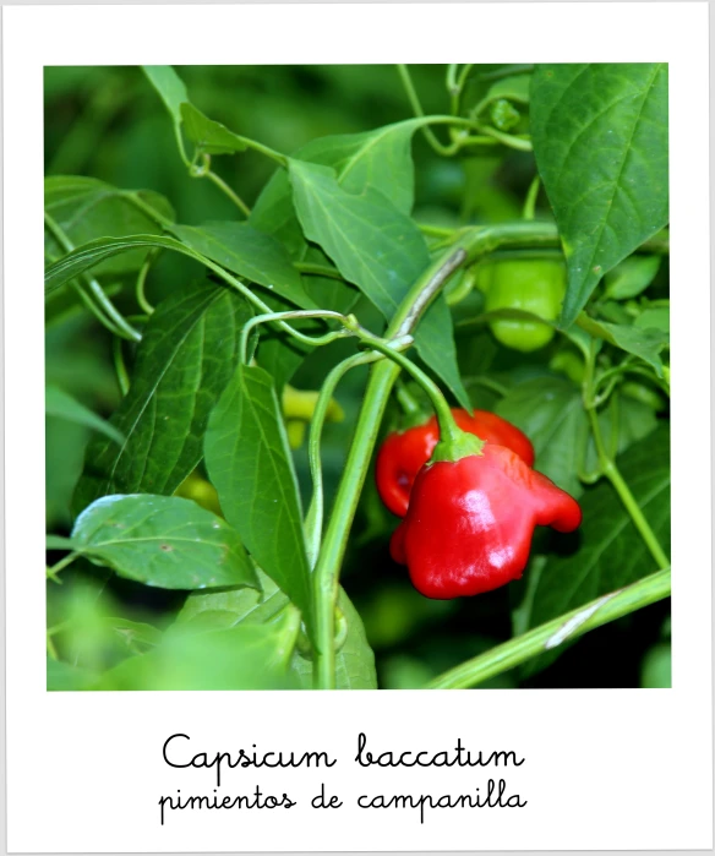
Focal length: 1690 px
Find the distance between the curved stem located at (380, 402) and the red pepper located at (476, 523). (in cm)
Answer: Best guess: 4.8 cm.
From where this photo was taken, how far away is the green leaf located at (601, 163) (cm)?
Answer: Its depth is about 53.0 cm.
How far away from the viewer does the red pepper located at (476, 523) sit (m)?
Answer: Estimated at 0.512 m.
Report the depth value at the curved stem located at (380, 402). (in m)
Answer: 0.521 m, roughly.
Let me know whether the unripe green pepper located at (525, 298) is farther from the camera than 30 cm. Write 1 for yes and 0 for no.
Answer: 1
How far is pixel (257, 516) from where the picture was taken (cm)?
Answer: 48.6 cm, roughly.
